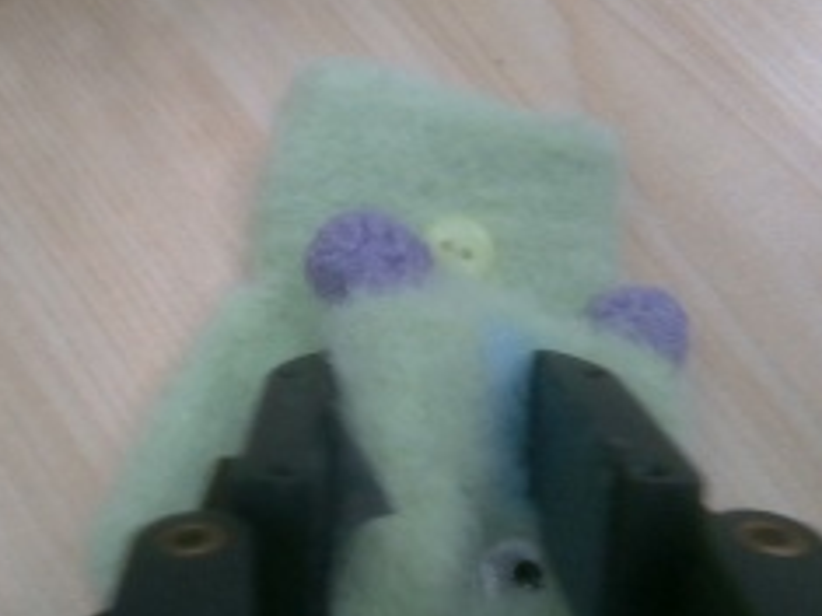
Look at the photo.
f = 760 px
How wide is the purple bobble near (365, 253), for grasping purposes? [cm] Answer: I'd put it at 1.3 cm.
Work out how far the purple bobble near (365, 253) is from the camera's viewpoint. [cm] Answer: Roughly 8.6 cm from the viewpoint.
